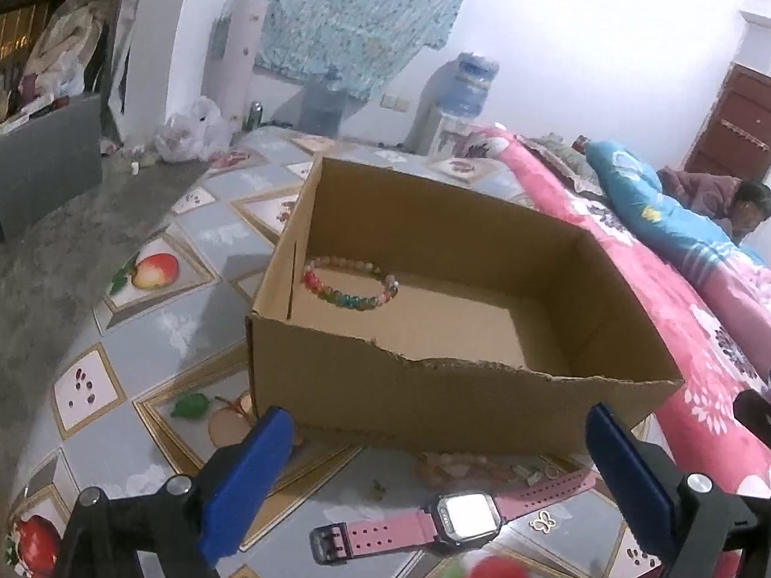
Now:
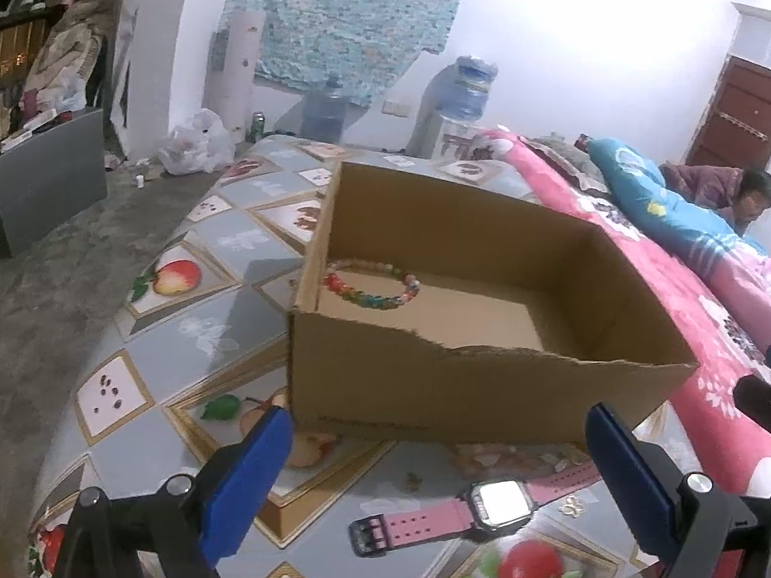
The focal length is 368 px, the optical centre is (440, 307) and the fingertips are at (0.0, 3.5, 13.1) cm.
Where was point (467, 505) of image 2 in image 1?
[432, 517]
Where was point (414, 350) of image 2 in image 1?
[375, 360]
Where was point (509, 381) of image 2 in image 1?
[477, 394]
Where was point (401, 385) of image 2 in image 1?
[363, 394]
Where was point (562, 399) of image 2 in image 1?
[537, 412]
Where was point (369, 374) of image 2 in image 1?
[330, 382]
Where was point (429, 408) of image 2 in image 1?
[394, 417]
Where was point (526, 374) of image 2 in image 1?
[496, 387]
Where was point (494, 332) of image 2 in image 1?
[473, 337]
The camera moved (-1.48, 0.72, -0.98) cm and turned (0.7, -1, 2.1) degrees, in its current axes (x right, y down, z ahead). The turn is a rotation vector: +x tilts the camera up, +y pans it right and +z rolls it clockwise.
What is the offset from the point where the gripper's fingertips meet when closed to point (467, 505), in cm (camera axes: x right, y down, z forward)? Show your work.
Same point in image 1: (432, 517)
Lens distortion: too large to triangulate
Depth by eye ≈ 22.0 cm
Right of the camera ≈ 1.8 cm
Down from the camera ≈ 13.2 cm
Offset = (right, down, depth) − fingertips = (1.8, 13.2, 22.0) − (0.0, 3.5, 13.1) = (1.8, 9.7, 8.9) cm
If I closed now, would that point be between the fingertips? no
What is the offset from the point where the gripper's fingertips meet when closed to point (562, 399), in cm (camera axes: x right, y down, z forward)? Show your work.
Same point in image 1: (537, 412)
Lens distortion: small
With the camera's turn undone = (537, 412) rotated by (-0.7, 1, -2.1) degrees = (548, 414)
Disparity in y = 414 − 399 = 15 px
Pixels from centre = 414 − 307 = 107 px
Depth = (focal length × move down − pixels from centre × move ahead) / disparity = (368 × 0.72 − 107 × (-0.98)) / 15 = (264.96 − (-104.86)) / 15 = 369.82 / 15 = 24.7 cm
Right of the camera ≈ 8.8 cm
Down from the camera ≈ 6.6 cm
Offset = (right, down, depth) − fingertips = (8.8, 6.6, 24.7) − (0.0, 3.5, 13.1) = (8.8, 3.1, 11.6) cm
If I closed now, would that point be between the fingertips? no
